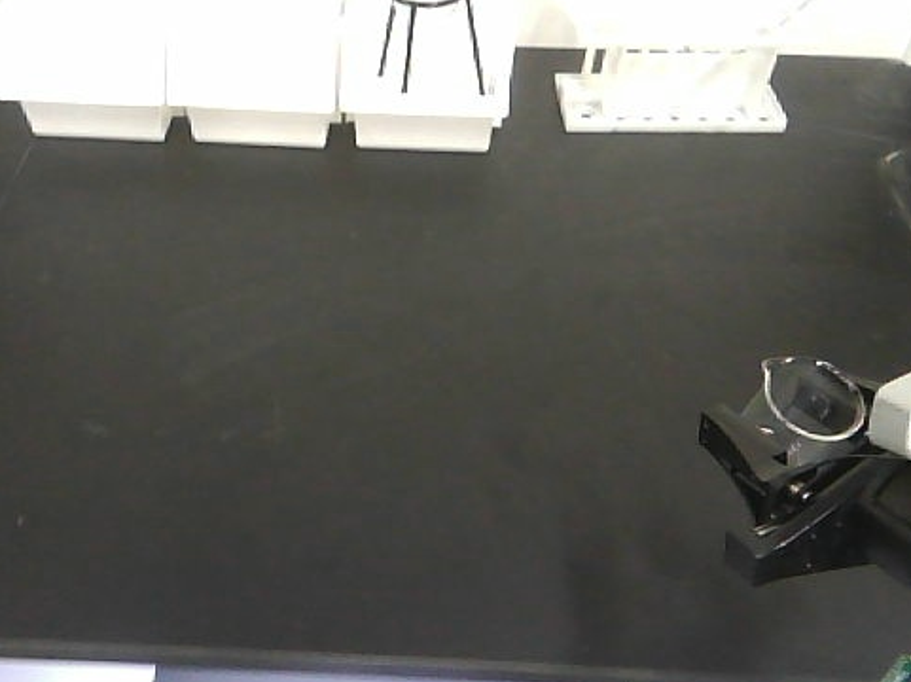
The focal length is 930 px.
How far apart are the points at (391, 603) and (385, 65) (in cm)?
65.4
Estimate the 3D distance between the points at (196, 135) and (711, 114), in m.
0.516
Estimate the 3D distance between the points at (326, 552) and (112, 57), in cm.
68.9
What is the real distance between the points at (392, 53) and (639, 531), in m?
0.644
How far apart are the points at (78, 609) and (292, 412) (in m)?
0.206
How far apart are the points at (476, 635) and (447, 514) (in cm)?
9.3
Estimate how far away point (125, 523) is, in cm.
62.6
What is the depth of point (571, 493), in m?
0.638
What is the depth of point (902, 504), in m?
0.384
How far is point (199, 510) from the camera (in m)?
0.633
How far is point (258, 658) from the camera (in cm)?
56.5
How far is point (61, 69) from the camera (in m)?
0.983
